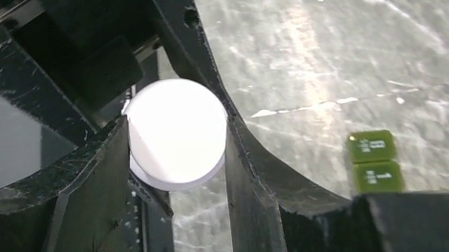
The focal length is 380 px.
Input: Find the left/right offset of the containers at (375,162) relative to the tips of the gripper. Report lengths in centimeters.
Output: right: 17.6
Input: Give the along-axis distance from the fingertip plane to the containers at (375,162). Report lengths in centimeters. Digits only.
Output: 8.2
